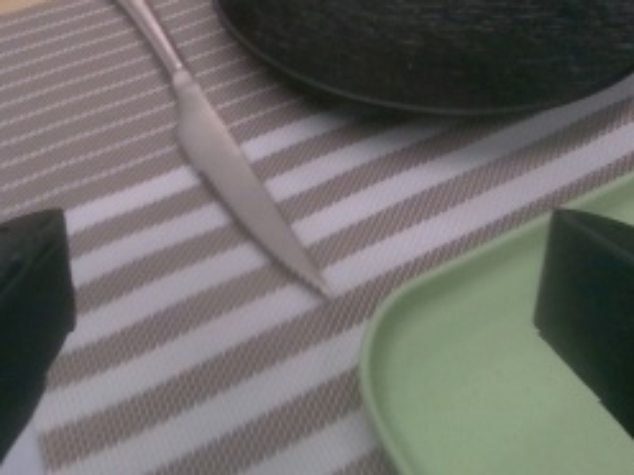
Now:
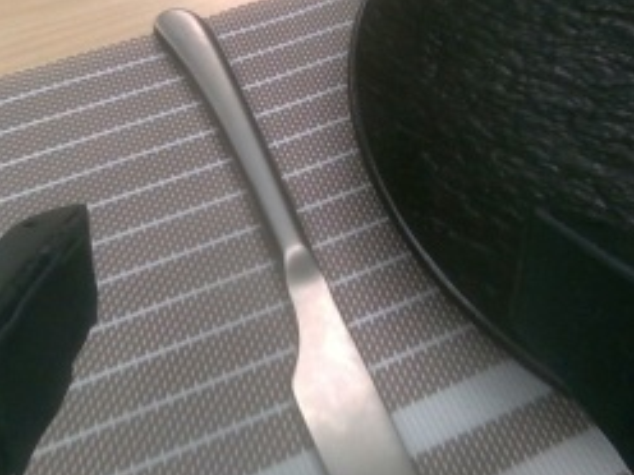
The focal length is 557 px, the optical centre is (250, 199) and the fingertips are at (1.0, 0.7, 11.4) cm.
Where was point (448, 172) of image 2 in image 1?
[272, 19]
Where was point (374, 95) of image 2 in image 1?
out of view
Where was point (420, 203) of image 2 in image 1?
[249, 28]
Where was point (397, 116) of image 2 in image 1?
out of view
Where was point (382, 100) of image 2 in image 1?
out of view
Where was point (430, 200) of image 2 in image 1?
[257, 27]
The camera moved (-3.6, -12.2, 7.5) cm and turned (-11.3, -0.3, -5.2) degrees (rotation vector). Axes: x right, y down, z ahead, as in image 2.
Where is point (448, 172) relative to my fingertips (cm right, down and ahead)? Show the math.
Same point in image 1: (272, 19)
Lens distortion: small
Without the rotation = (272, 19) rotated by (11.3, 0.3, 5.2) degrees = (300, -109)
Shift in y = -109 − 172 = -281 px
Pixels from centre = -109 − 199 = -308 px
Depth = (focal length × move down − pixels from centre × move ahead) / shift = (557 × (-12.2) − (-308) × 7.5) / (-281) = (-6795.4 − (-2310)) / (-281) = -4485.4 / (-281) = 16.0 cm
Right of the camera = (x − centre x) × depth / focal length = (448 − 250) × 16.0 / 557 = 5.7 cm
Down from the camera = (y − centre y) × depth / focal length = (172 − 199) × 16.0 / 557 = -0.8 cm
From the fingertips = (right, down, depth) − fingertips = (5.7, -0.8, 16.0) − (1.0, 0.7, 11.4) = (4.7, -1.5, 4.6) cm
Between the fingers? no
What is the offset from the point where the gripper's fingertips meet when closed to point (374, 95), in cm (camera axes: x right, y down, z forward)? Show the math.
Same point in image 1: out of view, so can't triangulate
Depth ≈ 16.4 cm
Right of the camera = (x − centre x) × depth / focal length = (374 − 250) × 16.4 / 557 = 3.7 cm
Down from the camera = (y − centre y) × depth / focal length = (95 − 199) × 16.4 / 557 = -3.1 cm
From the fingertips = (right, down, depth) − fingertips = (3.7, -3.1, 16.4) − (1.0, 0.7, 11.4) = (2.7, -3.8, 5.0) cm
Between the fingers? no
